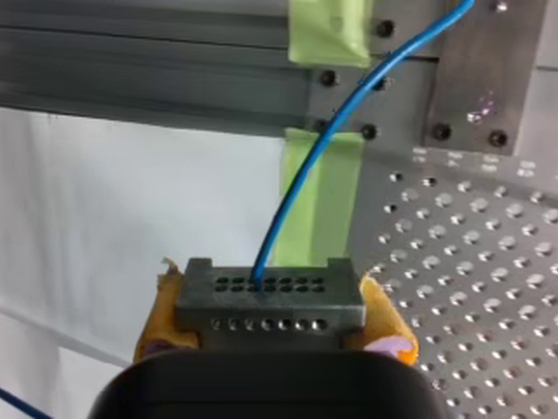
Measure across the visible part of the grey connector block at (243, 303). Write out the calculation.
True size ≈ 4.4 cm
Edge pixels: (176, 303), (363, 303)
Size in pixels = 363 - 176 = 187 px
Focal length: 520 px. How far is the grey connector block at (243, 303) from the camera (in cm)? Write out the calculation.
Distance = focal length × true size / size in pixels = 520 × 4.4 / 187 = 12.2 cm
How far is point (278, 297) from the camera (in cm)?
12.5
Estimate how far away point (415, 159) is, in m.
0.322
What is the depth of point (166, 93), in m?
0.371
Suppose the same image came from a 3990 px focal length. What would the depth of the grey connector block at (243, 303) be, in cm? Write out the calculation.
Distance = focal length × true size / size in pixels = 3990 × 4.4 / 187 = 93.9 cm
